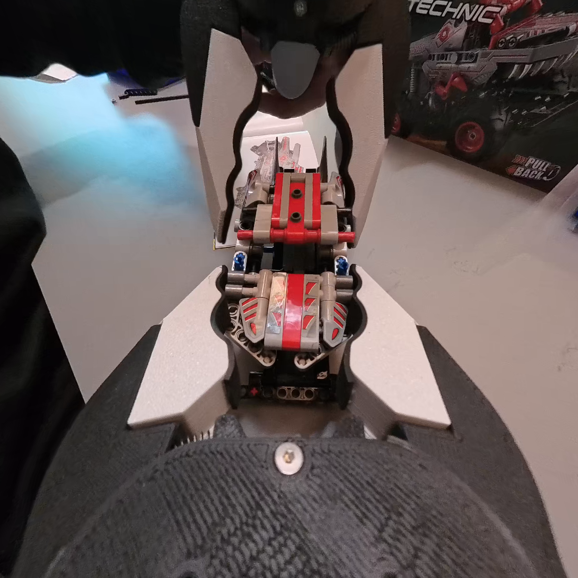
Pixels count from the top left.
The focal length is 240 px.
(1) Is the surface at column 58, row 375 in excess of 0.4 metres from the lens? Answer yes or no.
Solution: no
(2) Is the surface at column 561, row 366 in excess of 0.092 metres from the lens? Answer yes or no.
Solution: yes
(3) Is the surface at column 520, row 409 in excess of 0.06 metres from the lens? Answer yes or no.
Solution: yes
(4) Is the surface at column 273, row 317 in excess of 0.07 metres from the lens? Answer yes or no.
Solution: yes
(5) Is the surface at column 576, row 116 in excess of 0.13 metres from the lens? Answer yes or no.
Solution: yes
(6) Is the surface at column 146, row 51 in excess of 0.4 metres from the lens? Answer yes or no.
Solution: no
